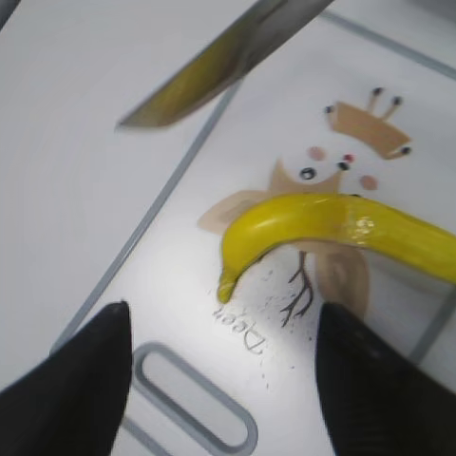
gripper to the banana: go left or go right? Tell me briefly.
Confirmed: right.
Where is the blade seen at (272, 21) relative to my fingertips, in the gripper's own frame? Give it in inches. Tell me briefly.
Go 1.7 in right, 3.4 in up and 12.3 in forward.
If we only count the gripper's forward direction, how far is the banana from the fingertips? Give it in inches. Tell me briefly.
7.7 in forward.
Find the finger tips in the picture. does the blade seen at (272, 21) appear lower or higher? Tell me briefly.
The blade seen at (272, 21) is higher in the picture.
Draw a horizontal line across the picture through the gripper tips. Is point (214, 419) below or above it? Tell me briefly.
In the picture, point (214, 419) is below the gripper tips.
